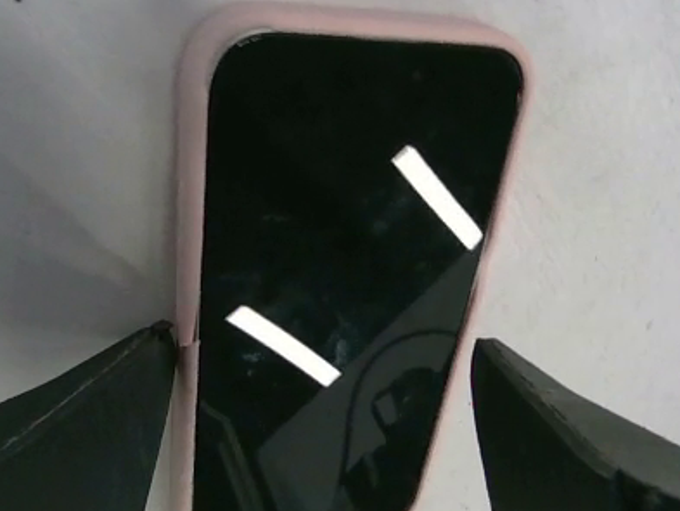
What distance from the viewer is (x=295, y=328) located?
6.37 inches

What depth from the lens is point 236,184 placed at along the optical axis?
0.453 ft

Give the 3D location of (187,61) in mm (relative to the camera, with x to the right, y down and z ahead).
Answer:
(-29, -36, 129)

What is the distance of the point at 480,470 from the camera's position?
9.21 inches

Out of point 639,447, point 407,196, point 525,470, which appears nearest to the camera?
point 639,447

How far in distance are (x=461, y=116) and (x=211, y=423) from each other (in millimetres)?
94

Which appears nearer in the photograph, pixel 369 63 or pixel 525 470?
pixel 525 470

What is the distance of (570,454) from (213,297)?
8.6 cm

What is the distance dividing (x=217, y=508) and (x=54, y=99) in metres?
0.114

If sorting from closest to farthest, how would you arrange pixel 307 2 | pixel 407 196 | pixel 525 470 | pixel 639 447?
pixel 639 447 < pixel 525 470 < pixel 307 2 < pixel 407 196

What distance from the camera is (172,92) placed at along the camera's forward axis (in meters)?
0.131

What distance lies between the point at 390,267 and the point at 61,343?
0.251 feet

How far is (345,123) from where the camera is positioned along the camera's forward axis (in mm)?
141

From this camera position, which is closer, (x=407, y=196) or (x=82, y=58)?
(x=82, y=58)

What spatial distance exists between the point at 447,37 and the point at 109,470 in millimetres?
106

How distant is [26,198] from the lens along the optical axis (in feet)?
0.425

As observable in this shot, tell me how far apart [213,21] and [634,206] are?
135 mm

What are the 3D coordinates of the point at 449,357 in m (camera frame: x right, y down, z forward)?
(0.031, 0.029, 0.191)

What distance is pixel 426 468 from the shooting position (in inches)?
8.48

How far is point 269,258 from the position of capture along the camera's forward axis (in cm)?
14.9

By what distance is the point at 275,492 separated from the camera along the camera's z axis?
188 millimetres

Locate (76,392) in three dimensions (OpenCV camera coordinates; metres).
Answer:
(-0.041, 0.021, 0.105)

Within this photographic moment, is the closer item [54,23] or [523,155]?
[54,23]
